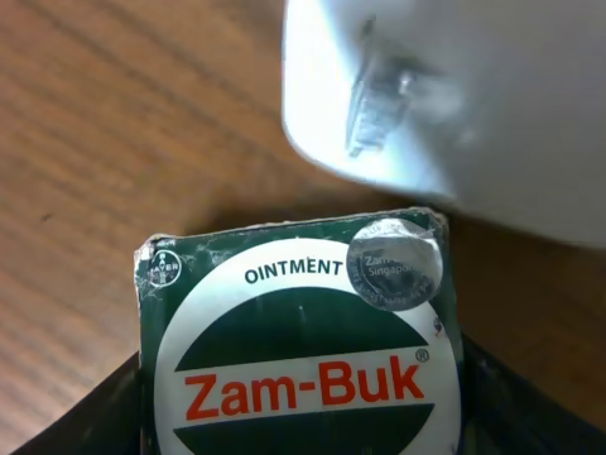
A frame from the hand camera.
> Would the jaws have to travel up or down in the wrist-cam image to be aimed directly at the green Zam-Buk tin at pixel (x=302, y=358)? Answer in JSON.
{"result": "up"}
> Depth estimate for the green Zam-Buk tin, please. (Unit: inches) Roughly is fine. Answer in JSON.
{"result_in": 3}
